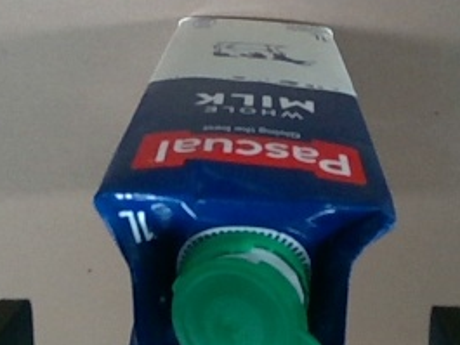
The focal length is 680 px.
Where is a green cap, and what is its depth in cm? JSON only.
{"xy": [240, 290], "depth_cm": 14.1}
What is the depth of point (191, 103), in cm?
19.7
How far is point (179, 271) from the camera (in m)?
0.152
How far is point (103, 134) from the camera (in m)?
0.347
